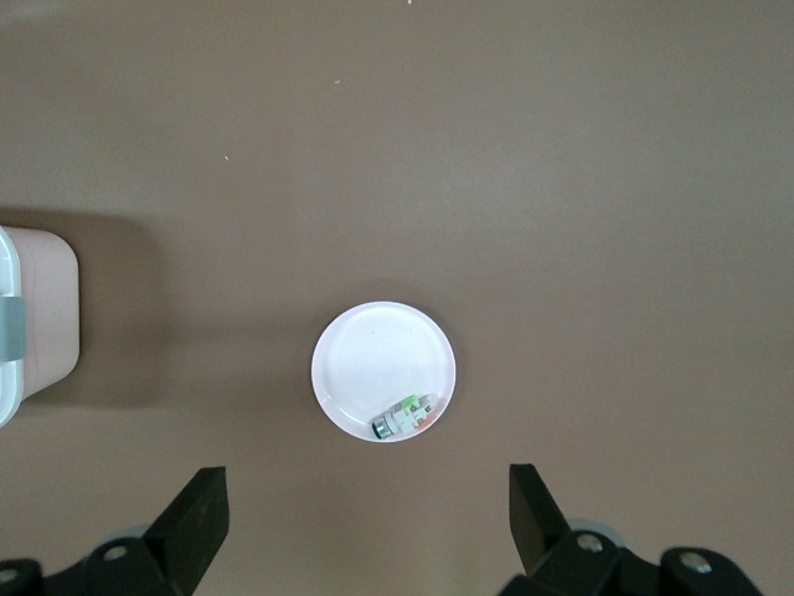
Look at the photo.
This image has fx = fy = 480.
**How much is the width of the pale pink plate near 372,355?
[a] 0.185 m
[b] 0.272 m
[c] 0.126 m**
a

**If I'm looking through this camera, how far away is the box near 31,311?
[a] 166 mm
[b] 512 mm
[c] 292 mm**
b

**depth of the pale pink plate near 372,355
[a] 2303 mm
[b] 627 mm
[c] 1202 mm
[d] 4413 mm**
b

